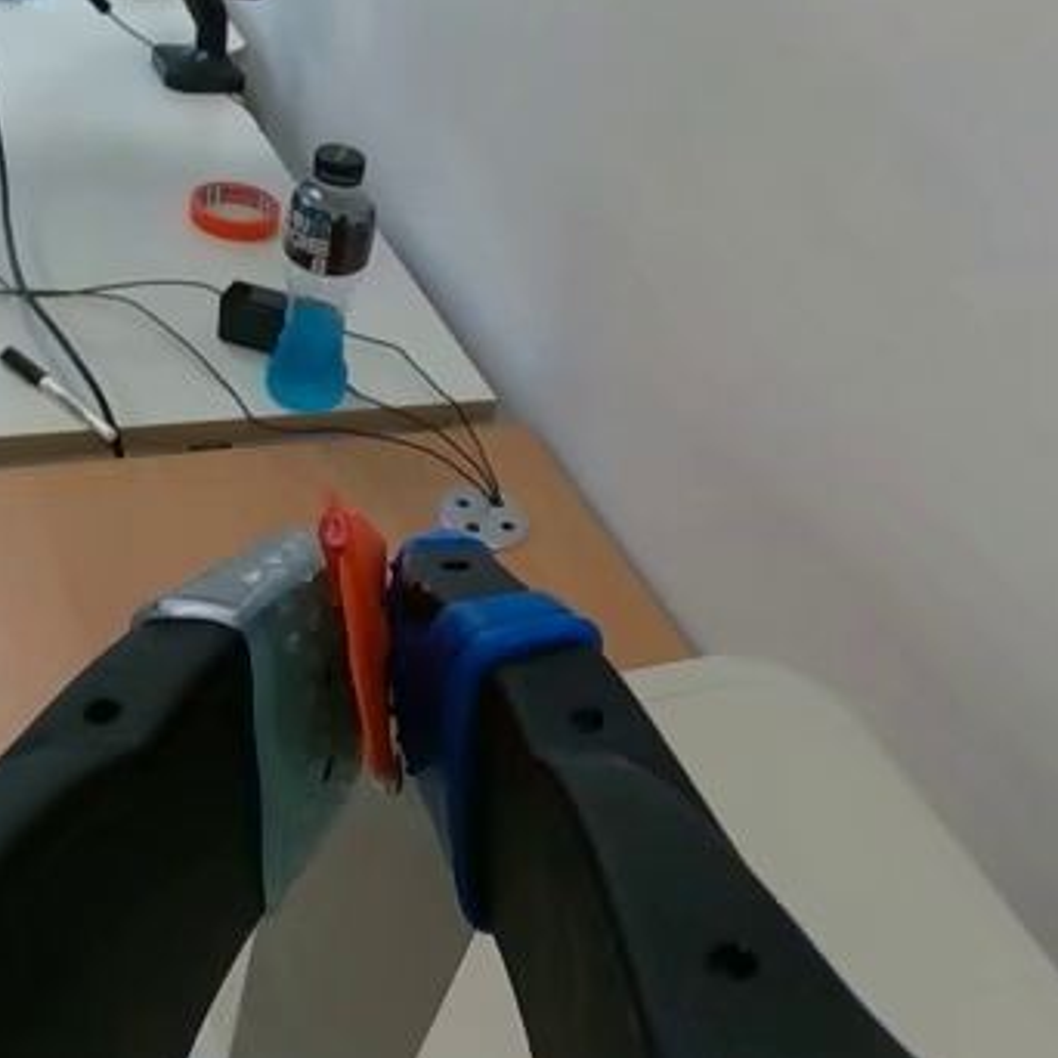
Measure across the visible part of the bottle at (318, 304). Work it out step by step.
Real size: about 22.7 cm
Edges: (301, 410), (345, 145)
Size in the image = sqrt((345 - 301)^2 + (410 - 145)^2) = 269 px
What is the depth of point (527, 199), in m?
1.045
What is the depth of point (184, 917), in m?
0.094
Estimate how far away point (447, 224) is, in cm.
117.9
